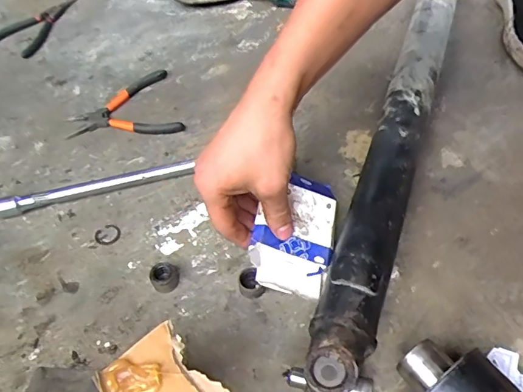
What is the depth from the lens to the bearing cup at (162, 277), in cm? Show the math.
Edges: (164, 262), (164, 293)
True size parallel to the image plane ≈ 2.9 cm
Size in the image = 293 − 262 = 31 px
Focal length ≈ 470 px
Depth = focal length × true size ÷ size in the image = 470 × 2.9 ÷ 31 = 44.0 cm
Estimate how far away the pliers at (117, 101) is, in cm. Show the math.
Edges: (67, 138), (166, 70)
True size parallel to the image plane ≈ 15.5 cm
Size in the image = √((166 − 67)² + (138 − 70)²) = 120 px
Depth = focal length × true size ÷ size in the image = 470 × 15.5 ÷ 120 = 60.7 cm
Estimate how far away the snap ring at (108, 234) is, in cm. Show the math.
Edges: (94, 234), (121, 234)
True size parallel to the image plane ≈ 2.8 cm
Size in the image = 121 − 94 = 27 px
Depth = focal length × true size ÷ size in the image = 470 × 2.8 ÷ 27 = 48.7 cm
